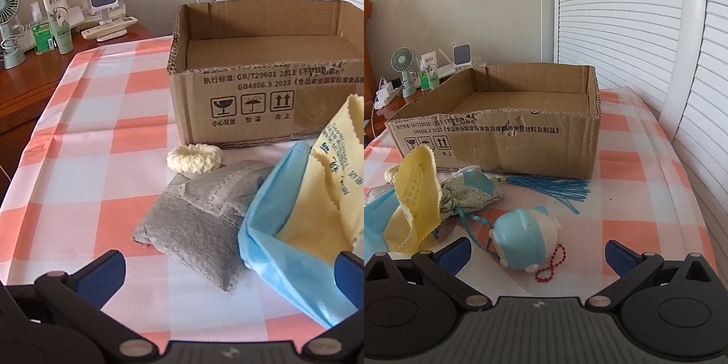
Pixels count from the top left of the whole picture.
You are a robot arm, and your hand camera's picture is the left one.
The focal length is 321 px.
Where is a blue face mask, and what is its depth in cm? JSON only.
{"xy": [277, 267], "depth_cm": 15.4}
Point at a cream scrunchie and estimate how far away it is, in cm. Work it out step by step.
Position in the image: (194, 159)
Endpoints: (167, 164), (223, 156)
Apparent size = sqrt((223 - 167)**2 + (164 - 156)**2) = 57 px
Real size ~ 4.5 cm
Distance from the camera = focal length * real size / apparent size = 321 * 4.5 / 57 = 25.3 cm
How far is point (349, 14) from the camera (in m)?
0.410
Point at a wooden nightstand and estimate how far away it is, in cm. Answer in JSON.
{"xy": [15, 91], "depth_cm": 51.3}
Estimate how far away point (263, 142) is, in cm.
28.6
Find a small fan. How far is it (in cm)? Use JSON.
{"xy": [3, 17], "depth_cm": 53.4}
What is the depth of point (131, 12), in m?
0.893
